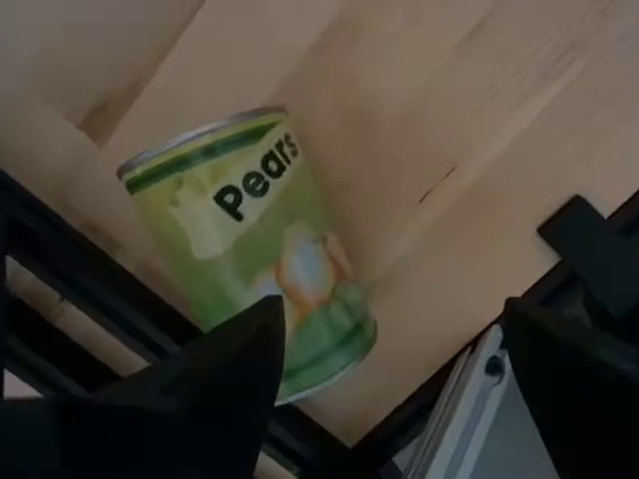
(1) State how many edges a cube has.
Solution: 12 edges
(2) Please give distance of the green round metal can located at (253, 253) from the surface at (547, 29). In inches, please.
Solution: 5.9 inches.
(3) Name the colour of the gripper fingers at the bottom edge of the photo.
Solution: The gripper fingers are black.
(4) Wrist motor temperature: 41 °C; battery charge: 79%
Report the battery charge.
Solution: The battery charge is 79%.
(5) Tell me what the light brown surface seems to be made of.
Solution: It seems to be made of wood.
(6) Of the surface at (515, 69) and the green round metal can located at (253, 253), is the latter farther from the camera? Return a boolean.
Solution: False
(7) Straight-line distance, the surface at (501, 325) to the surface at (163, 77)? In inches, please.
Solution: 7.7 inches.
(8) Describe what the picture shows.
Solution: A green can labelled "Pears" sits on a light wooden surface with black bars nearby, with dark gripper fingers at the bottom of the view.
